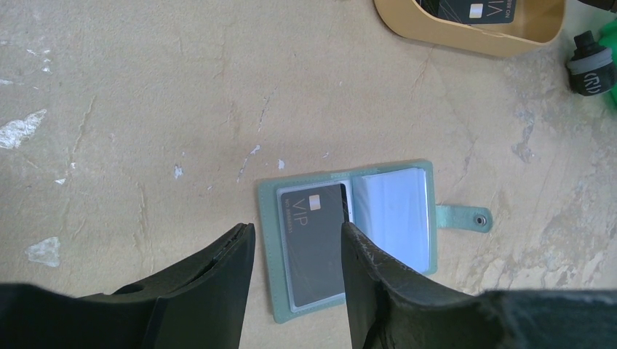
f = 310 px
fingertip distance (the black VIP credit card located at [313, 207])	8.8 cm
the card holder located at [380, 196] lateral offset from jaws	6.1 cm right
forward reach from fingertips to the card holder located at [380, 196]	7.5 cm
